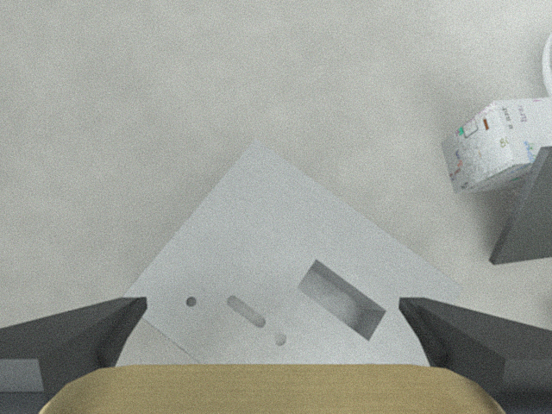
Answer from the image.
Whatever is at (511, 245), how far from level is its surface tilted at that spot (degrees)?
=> 49
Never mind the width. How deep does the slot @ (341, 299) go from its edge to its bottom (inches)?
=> 1.3
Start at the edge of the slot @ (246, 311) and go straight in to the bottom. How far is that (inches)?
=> 0.3
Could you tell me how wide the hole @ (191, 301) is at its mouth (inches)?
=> 0.2
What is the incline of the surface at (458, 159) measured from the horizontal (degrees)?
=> 90
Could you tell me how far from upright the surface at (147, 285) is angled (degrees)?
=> 90
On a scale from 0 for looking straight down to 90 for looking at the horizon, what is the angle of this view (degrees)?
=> 17
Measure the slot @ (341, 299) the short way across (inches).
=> 0.8
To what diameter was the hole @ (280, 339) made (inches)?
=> 0.3
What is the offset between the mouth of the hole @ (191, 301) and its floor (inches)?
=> 0.4
